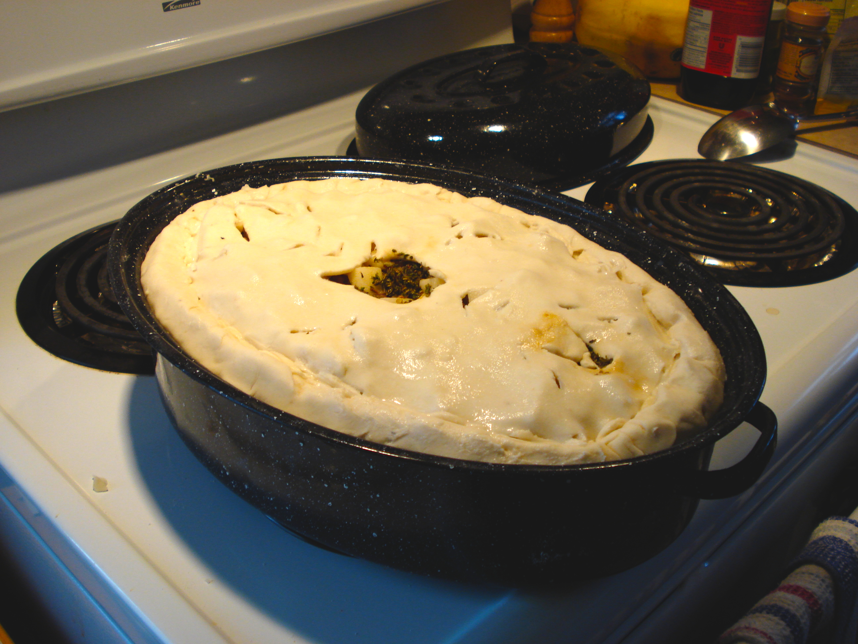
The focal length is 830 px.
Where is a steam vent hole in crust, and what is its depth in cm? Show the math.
Pixel: (391, 278)
Edge pixels: (327, 276), (443, 281)
Size in the image = sqrt((443 - 327)^2 + (281 - 276)^2) = 116 px
Real size: about 8.0 cm
Distance from the camera = focal length * real size / size in the image = 830 * 8.0 / 116 = 57.2 cm
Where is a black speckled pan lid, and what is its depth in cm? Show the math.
Pixel: (512, 112)
Edge pixels: (355, 115), (646, 110)
Size in the image = sqrt((646 - 355)^2 + (115 - 110)^2) = 291 px
Real size: about 28.9 cm
Distance from the camera = focal length * real size / size in the image = 830 * 28.9 / 291 = 82.4 cm
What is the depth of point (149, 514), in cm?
51.0
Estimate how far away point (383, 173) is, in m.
0.694
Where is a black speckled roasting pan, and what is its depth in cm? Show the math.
Pixel: (438, 487)
Edge pixels: (129, 317), (747, 487)
Size in the image = sqrt((747 - 129)^2 + (487 - 317)^2) = 641 px
Real size: about 34.6 cm
Distance from the camera = focal length * real size / size in the image = 830 * 34.6 / 641 = 44.8 cm
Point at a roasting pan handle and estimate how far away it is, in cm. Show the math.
Pixel: (741, 468)
Edge pixels: (702, 498), (777, 418)
Size in the image = sqrt((777 - 702)^2 + (498 - 418)^2) = 110 px
Real size: about 5.8 cm
Distance from the camera = focal length * real size / size in the image = 830 * 5.8 / 110 = 43.8 cm
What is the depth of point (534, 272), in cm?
56.2
